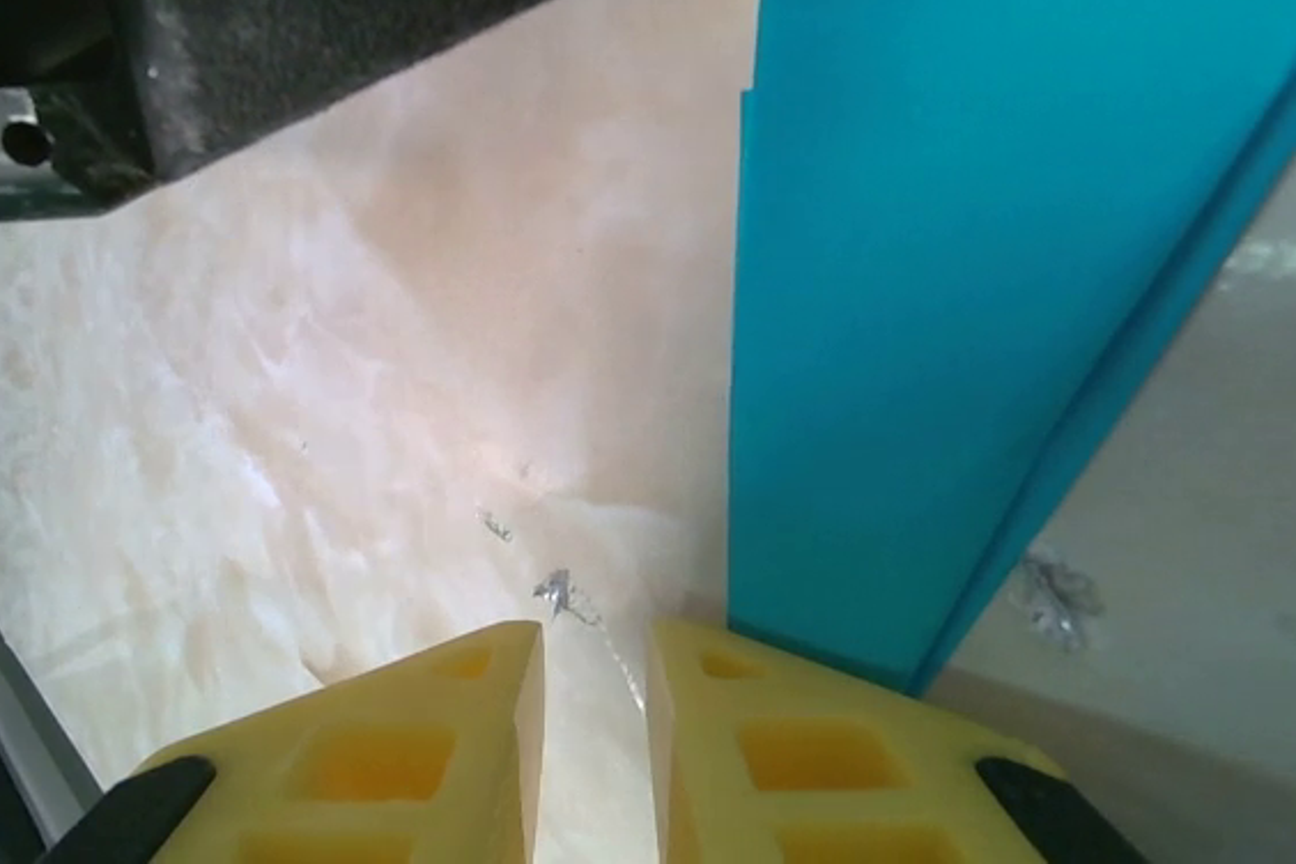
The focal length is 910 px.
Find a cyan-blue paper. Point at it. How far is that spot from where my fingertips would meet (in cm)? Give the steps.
Where the fingertips would meet: pixel (599, 663), depth ≈ 9.3 cm
Cyan-blue paper: pixel (1044, 49), depth ≈ 6.9 cm
Ahead = object depth - fingertip depth = 6.9 - 9.3 = -2.4 cm
Right of the fingertips ≈ 3.4 cm
Down from the fingertips ≈ -5.6 cm
Total distance = sqrt(ahead^2 + right^2 + down^2) = sqrt((-2.4)^2 + 3.4^2 + (-5.6)^2) = 7.0 cm
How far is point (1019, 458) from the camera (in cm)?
7.2
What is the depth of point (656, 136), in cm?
9.7
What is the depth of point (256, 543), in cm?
16.7
